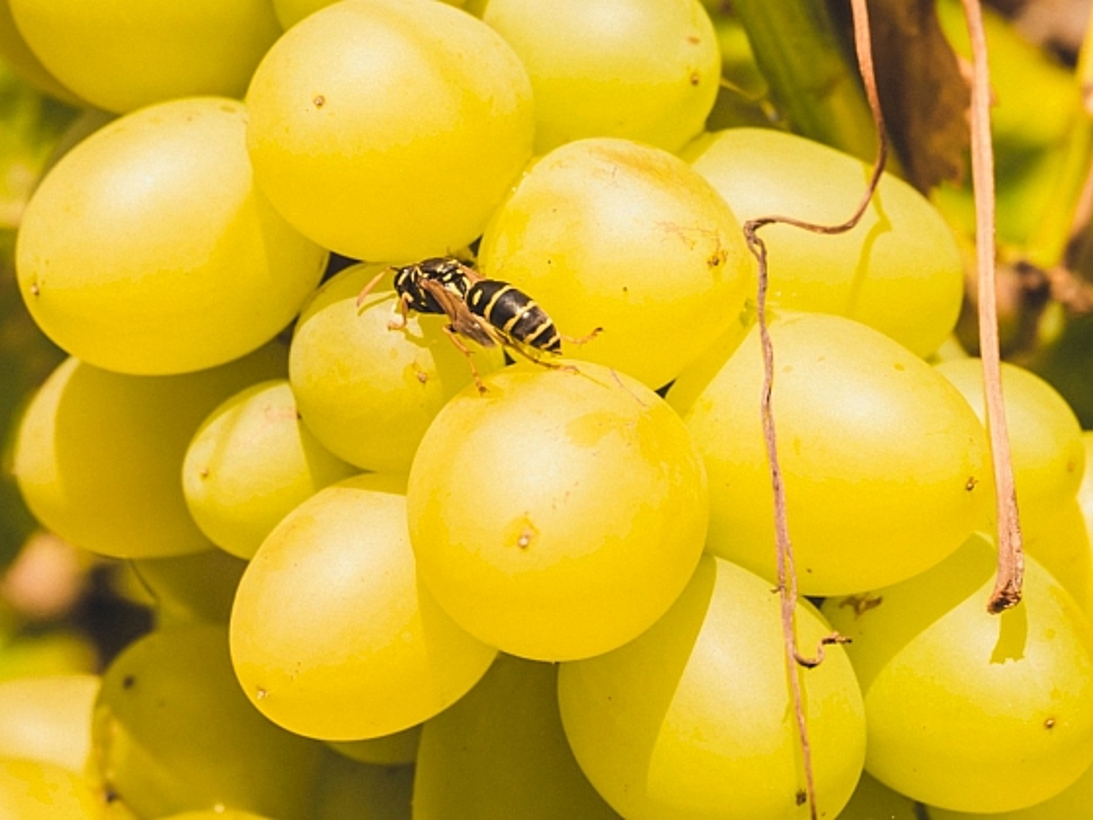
(1) Find the true width of the grape seen at (x=836, y=453). (in centimeters) Tell me briefly.
Solution: The grape seen at (x=836, y=453) is approximately 2.0 cm in width.
(2) If you measured the wasp with a tape, what would you get along its longest side (centimeters)? Tell me briefly.
Solution: Physically, the wasp is about 1.6 cm in length.
